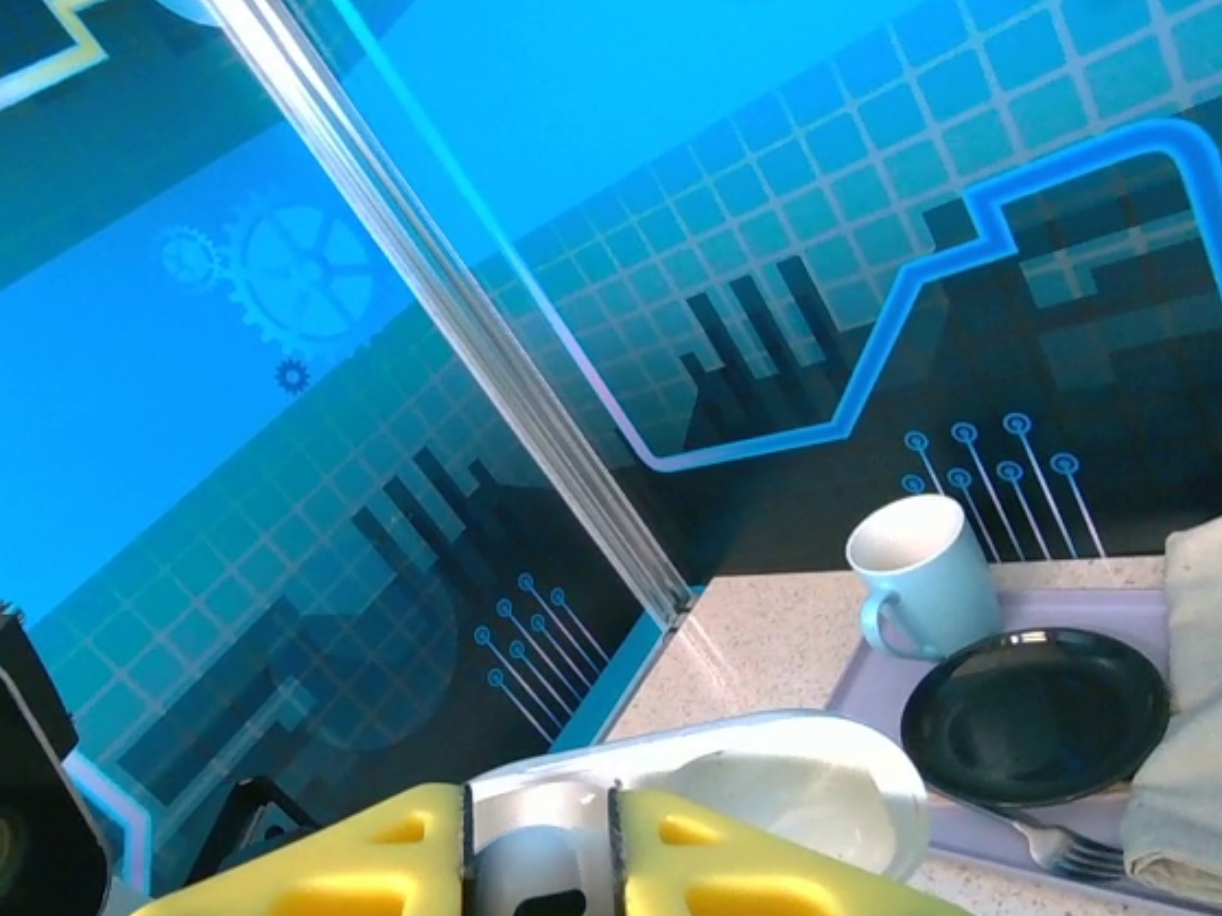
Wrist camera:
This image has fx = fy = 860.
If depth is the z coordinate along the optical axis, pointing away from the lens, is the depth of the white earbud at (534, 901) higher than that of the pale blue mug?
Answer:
No.
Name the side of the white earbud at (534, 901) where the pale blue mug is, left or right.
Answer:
Right.
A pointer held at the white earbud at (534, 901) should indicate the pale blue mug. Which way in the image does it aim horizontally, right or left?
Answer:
Right.
